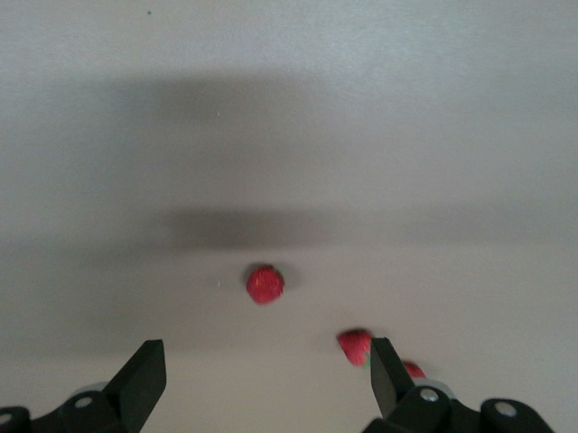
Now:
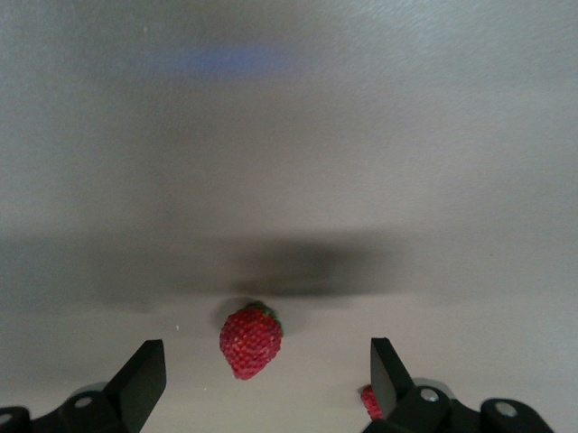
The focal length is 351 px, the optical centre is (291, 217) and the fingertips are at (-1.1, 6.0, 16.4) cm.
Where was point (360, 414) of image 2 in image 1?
[340, 359]
